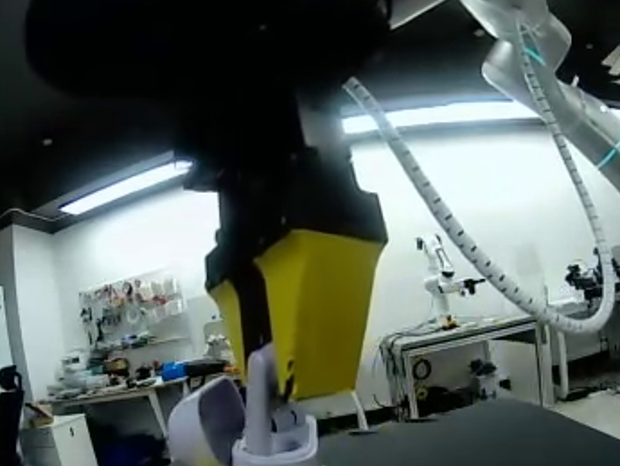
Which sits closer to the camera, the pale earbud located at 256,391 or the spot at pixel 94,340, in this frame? The closer one is the pale earbud located at 256,391.
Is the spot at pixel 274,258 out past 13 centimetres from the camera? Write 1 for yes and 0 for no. 0
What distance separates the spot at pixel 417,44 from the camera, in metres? Looks like 3.190 metres.
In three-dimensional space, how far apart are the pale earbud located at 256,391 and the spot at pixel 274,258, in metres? It's about 0.033 metres.
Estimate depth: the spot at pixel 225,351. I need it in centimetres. Looks like 286.5 centimetres.
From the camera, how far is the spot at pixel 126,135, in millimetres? 3230 millimetres or so.
